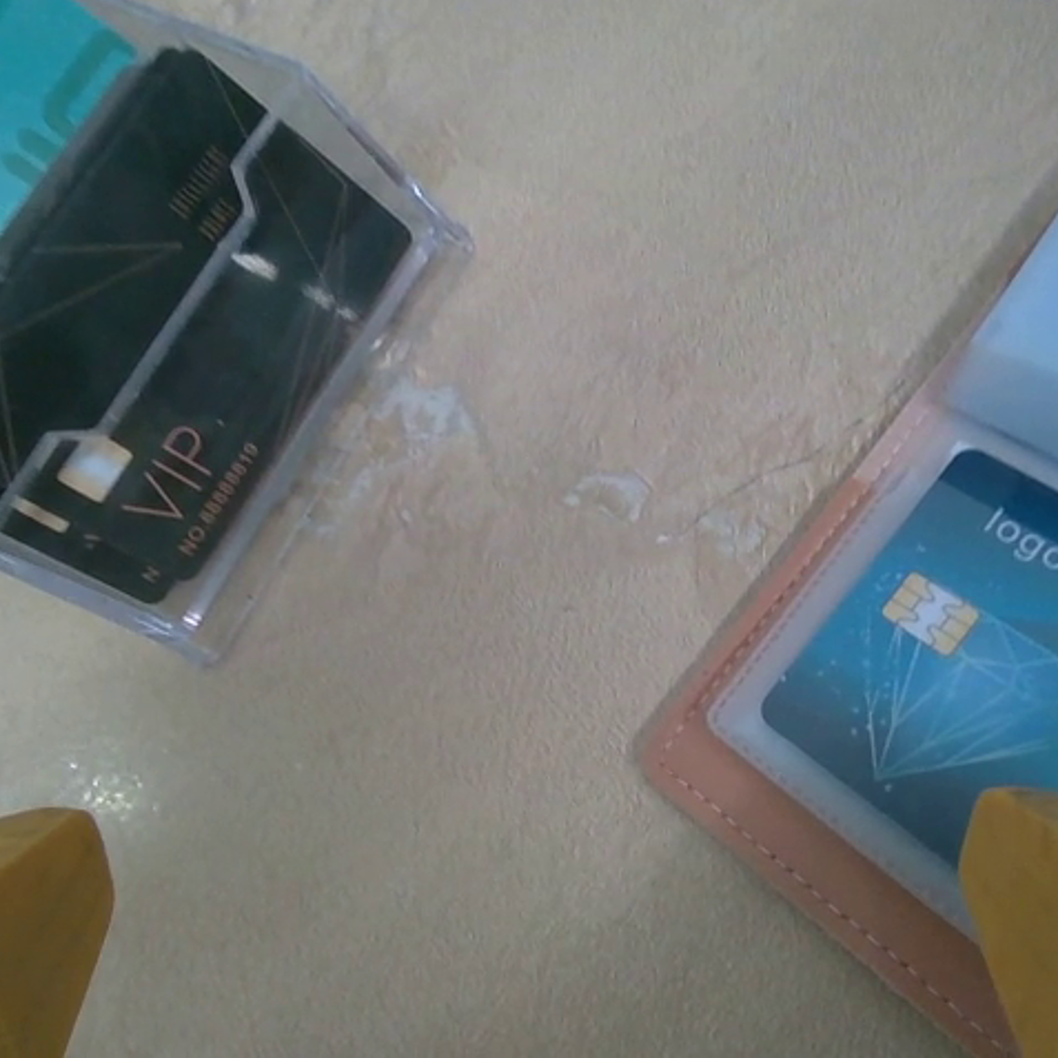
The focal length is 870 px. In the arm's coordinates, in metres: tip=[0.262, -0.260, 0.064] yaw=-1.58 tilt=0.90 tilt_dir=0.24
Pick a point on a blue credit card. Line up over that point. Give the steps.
Blue credit card: pixel (1023, 642)
Going straight down, the gripper lands at: (616, 854)
Error right in the picture ~ 0.061 m
Error up in the picture ~ 0.027 m
Picture right, in the arm's axes = (cos(yaw), sin(yaw)) = (cos(-1.58), sin(-1.58)) = (-0.009, -1.000)
Picture up, in the arm's axes = (-sin(yaw), cos(yaw)) = (1.000, -0.009)
Move = error right * picture right + error up * picture up = 0.061 * (-0.009, -1.000) + 0.027 * (1.000, -0.009) = (0.026, -0.061) m
Goal = tip + move = (0.262, -0.260) + (0.026, -0.061) = (0.288, -0.321) m
Length of the move = sqrt(0.026**2 + (-0.061)**2) = 0.066 m
Lined up before the move (within 0.02 m)? 0.066 >= 0.02, so no
